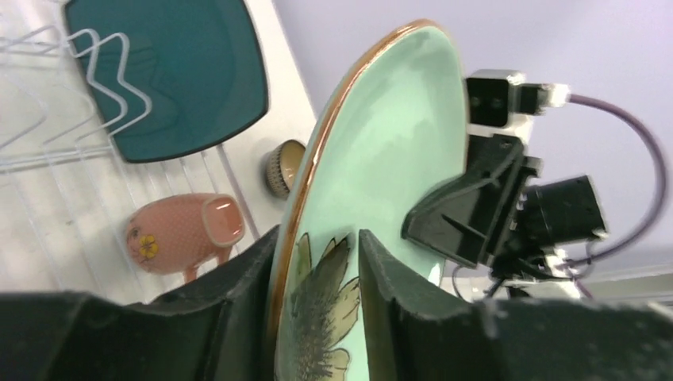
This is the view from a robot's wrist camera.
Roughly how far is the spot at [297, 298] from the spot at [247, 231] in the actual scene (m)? 0.438 m
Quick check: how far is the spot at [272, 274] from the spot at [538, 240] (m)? 0.288 m
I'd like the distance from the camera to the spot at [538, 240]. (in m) 0.307 m
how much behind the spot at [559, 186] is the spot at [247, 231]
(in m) 0.238 m
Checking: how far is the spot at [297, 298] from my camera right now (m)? 0.115 m
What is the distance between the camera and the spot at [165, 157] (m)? 0.356 m
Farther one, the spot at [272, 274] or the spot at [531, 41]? the spot at [531, 41]
